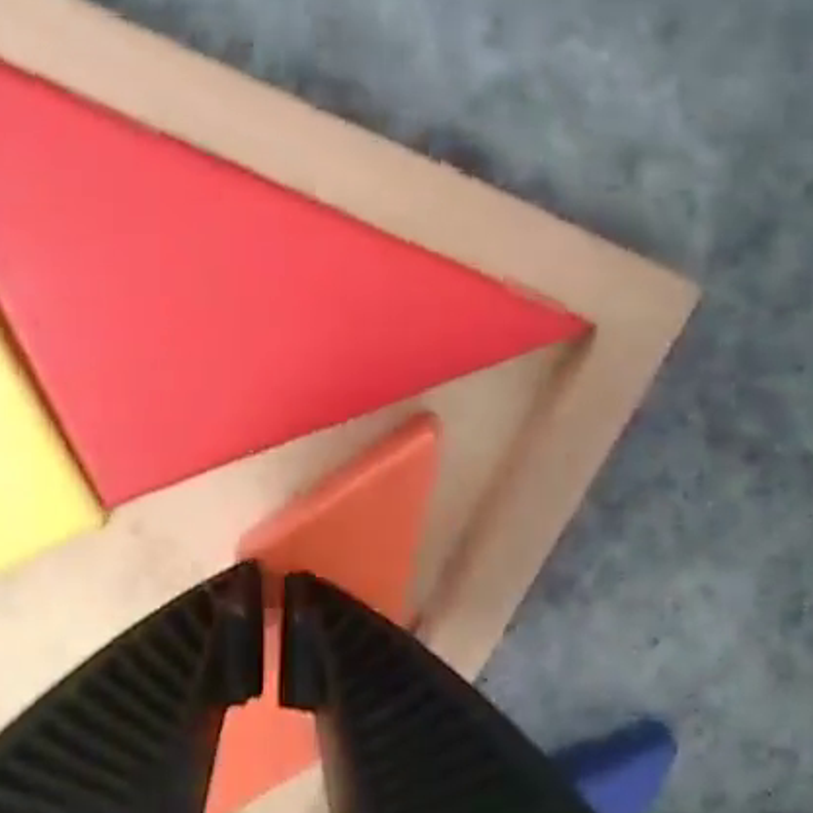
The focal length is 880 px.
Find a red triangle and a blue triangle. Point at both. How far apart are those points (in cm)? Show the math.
Red triangle: at (205, 316), depth ~ 11.4 cm
Blue triangle: at (620, 769), depth ~ 14.1 cm
Difference in the image plane ~ 9.3 cm
Depth difference = 14.1 - 11.4 = 2.7 cm
Distance = sqrt(difference in the image plane**2 + depth difference**2) = sqrt(9.3**2 + 2.7**2) = 9.7 cm
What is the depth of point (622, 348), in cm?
11.7
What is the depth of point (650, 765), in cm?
14.1
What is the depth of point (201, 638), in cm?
10.8
